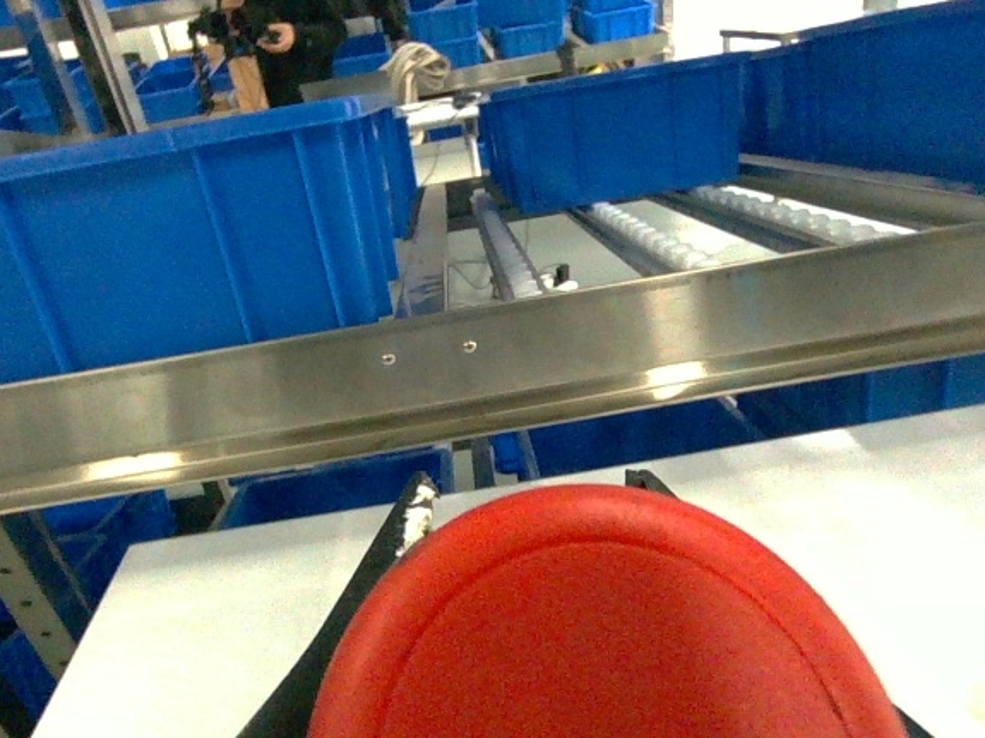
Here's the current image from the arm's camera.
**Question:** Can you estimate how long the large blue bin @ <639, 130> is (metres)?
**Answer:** 0.34

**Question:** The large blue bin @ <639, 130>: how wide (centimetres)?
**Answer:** 17

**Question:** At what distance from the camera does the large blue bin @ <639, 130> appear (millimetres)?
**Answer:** 935

